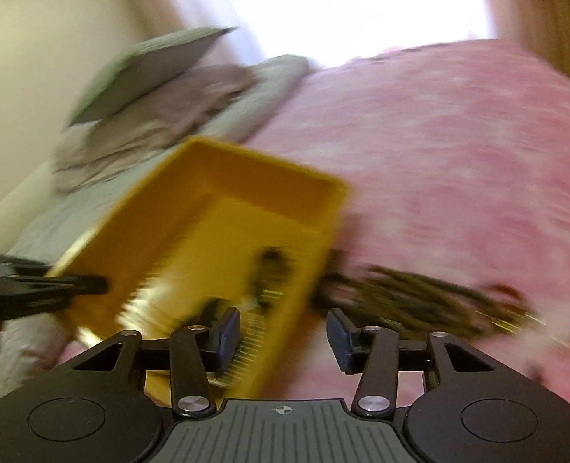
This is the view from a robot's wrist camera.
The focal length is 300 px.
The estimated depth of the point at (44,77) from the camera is 1.227 m.
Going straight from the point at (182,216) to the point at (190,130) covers 0.409 m.
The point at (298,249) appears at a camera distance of 0.329 m.
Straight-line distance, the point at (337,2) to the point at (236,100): 1.171 m.
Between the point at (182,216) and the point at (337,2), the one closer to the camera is the point at (182,216).
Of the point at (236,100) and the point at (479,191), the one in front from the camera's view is the point at (479,191).
